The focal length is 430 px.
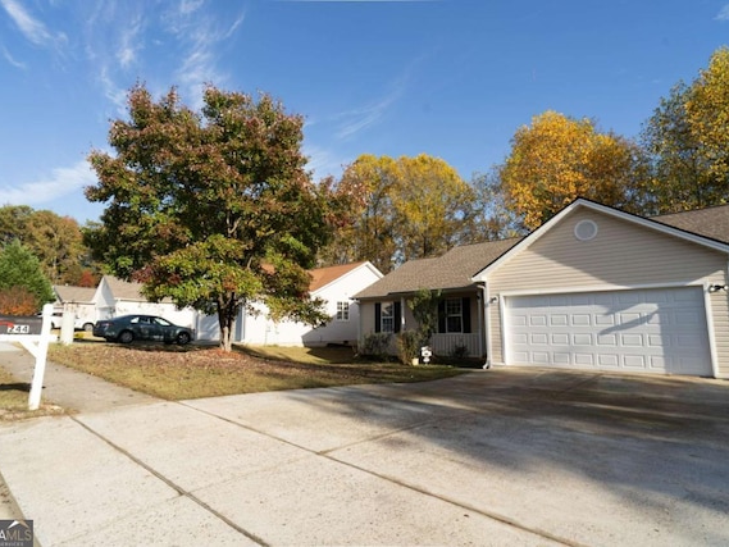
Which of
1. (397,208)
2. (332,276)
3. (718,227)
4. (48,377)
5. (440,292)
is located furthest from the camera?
(397,208)

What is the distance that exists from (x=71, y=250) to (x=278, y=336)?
5177 cm

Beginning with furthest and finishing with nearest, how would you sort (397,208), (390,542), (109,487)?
1. (397,208)
2. (109,487)
3. (390,542)

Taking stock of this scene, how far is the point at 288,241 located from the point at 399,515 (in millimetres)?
12099

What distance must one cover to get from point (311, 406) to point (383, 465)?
116 inches

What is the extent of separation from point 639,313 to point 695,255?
192 cm

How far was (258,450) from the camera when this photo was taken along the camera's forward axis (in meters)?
4.65

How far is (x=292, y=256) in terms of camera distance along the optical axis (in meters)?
15.4

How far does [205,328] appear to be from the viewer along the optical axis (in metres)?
28.4

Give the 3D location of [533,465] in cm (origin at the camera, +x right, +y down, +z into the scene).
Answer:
(167, 189, 426)

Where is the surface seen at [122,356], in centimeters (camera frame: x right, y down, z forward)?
(-747, 256, 1322)

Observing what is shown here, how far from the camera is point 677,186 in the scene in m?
22.7

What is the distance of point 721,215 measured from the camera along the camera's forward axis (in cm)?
1322

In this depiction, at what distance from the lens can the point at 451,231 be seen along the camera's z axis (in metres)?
35.4

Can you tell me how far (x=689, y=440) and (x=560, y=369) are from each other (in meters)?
7.56

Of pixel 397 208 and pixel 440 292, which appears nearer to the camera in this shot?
pixel 440 292

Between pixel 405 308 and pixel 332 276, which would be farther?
pixel 332 276

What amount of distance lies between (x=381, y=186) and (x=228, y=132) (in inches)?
912

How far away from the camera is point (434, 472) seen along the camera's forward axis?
4.03 meters

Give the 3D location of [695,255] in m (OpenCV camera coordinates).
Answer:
(8.39, -0.46, 10.99)

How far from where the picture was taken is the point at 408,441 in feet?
16.6

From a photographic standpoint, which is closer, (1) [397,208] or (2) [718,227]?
(2) [718,227]

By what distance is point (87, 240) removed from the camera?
600 inches
